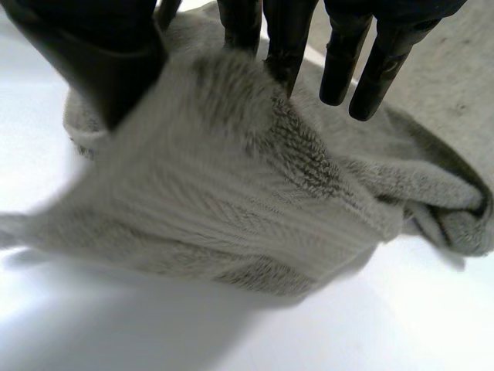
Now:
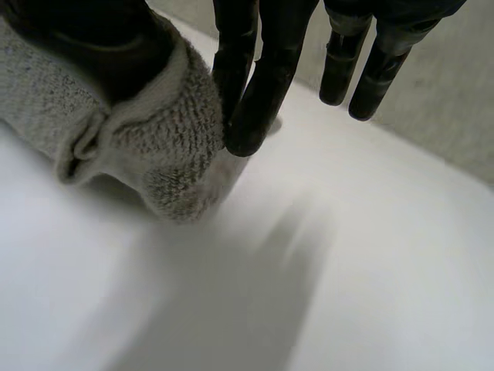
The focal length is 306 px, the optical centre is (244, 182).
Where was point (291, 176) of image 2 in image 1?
[431, 249]
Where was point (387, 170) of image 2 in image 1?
out of view
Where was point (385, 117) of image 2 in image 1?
out of view
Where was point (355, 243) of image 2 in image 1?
out of view
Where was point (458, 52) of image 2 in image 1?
out of view
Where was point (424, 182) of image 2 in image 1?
out of view
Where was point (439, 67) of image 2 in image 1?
out of view
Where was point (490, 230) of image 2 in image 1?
out of view
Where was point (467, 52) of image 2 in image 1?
out of view
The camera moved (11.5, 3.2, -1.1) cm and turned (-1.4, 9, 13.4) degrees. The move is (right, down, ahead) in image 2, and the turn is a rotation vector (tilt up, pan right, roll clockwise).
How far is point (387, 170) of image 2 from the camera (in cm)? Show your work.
In image 1: out of view, so can't triangulate
Depth ≈ 50.5 cm
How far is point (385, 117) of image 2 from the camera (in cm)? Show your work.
In image 1: out of view, so can't triangulate
Depth ≈ 63.9 cm
